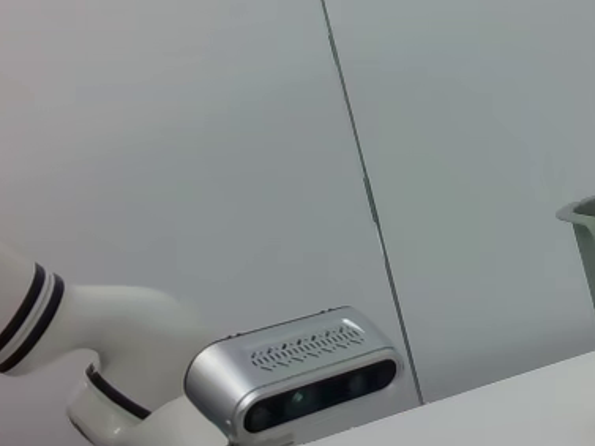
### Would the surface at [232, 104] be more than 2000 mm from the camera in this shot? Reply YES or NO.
NO

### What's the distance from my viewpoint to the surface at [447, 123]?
Depth: 909 mm.

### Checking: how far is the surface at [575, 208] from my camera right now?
I'd estimate 557 mm.

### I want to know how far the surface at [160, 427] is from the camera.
542 mm or so.

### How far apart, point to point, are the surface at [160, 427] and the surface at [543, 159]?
Looks like 519 mm.

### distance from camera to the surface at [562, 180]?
Its depth is about 919 mm.

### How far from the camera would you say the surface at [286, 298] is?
I'd say 924 mm.

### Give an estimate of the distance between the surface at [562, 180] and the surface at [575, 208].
About 375 mm.

